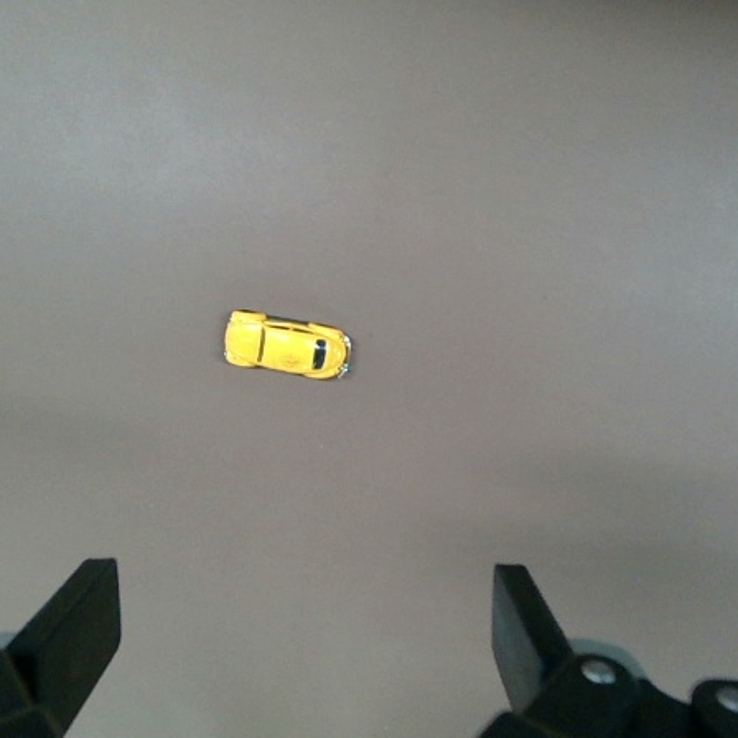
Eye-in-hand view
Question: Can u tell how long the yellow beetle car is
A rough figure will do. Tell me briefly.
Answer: That's around 106 mm.

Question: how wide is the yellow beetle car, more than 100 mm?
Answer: no

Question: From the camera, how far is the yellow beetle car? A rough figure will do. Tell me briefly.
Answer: Close to 540 mm.

